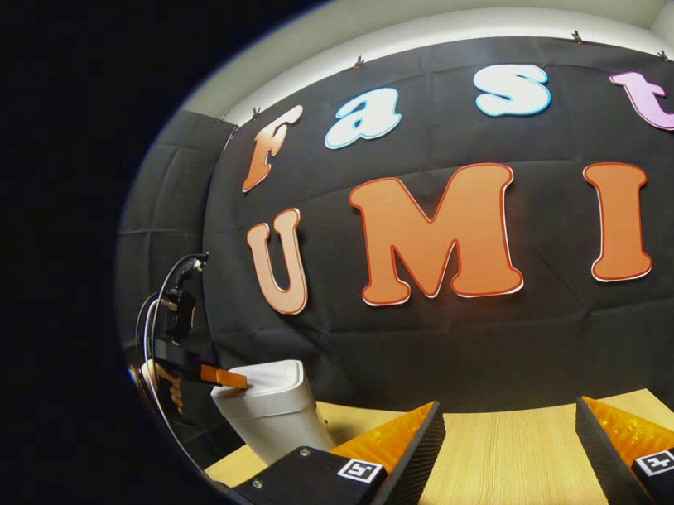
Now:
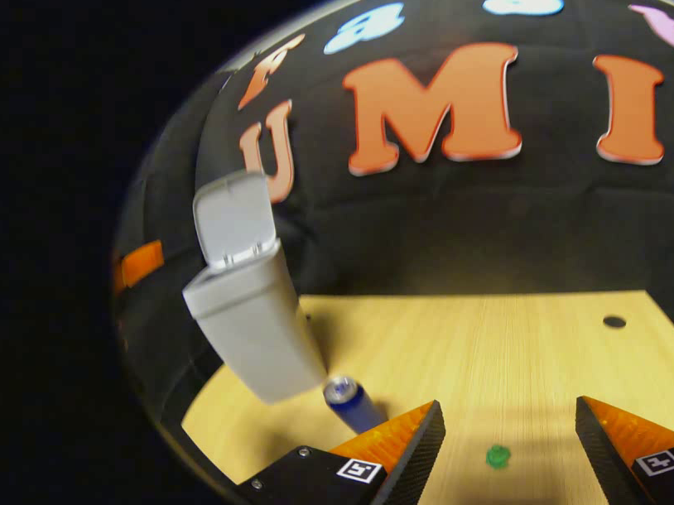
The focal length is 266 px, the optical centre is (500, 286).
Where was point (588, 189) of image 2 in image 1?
[586, 314]
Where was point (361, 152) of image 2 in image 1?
[374, 284]
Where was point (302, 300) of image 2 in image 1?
[318, 406]
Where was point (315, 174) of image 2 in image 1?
[328, 295]
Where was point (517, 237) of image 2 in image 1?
[525, 361]
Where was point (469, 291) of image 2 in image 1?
[482, 408]
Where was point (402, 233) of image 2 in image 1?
[418, 360]
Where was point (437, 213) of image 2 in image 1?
[450, 343]
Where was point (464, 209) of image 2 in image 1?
[474, 340]
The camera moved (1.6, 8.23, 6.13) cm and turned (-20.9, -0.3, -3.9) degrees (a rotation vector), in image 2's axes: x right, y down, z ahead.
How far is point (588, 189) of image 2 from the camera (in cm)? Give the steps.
Match in image 1: (586, 314)
Lens distortion: too large to triangulate
Depth ≈ 42.4 cm
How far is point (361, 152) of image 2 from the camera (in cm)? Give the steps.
Match in image 1: (374, 284)
Lens distortion: too large to triangulate
Depth ≈ 37.2 cm
